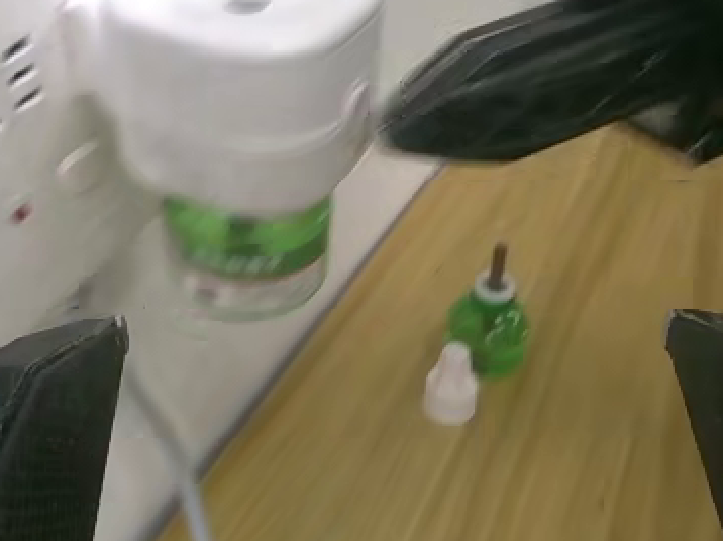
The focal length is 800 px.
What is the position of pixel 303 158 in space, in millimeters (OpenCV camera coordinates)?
(-12, -24, 169)

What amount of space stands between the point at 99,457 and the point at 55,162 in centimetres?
11.7

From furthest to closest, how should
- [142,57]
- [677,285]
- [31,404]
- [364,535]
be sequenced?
1. [677,285]
2. [364,535]
3. [142,57]
4. [31,404]

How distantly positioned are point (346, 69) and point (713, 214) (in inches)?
17.97

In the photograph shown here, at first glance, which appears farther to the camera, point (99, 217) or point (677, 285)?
point (677, 285)

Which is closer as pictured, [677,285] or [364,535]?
[364,535]

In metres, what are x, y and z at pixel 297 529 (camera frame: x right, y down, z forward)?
(-0.027, 0.112, 0.340)

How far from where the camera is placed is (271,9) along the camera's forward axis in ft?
0.548

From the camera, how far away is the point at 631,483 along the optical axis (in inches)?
14.40

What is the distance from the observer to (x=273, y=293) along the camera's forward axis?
20.3cm

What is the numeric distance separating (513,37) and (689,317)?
0.092 m

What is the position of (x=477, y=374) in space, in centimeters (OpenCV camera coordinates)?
(6.0, 5.4, 41.4)

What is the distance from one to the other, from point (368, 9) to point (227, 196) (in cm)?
5.1

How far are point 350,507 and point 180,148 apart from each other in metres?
0.225

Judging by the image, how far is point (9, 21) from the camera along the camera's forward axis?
0.542 feet

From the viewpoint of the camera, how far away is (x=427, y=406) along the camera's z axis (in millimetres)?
391

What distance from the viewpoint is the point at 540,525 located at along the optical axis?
348 mm

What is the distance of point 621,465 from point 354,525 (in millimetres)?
129

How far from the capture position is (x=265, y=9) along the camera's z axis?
16.7cm

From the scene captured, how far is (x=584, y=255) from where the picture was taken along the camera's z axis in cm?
50.4

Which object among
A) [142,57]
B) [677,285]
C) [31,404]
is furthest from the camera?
[677,285]

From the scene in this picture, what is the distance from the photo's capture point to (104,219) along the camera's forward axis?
0.691 ft

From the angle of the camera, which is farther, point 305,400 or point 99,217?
point 305,400
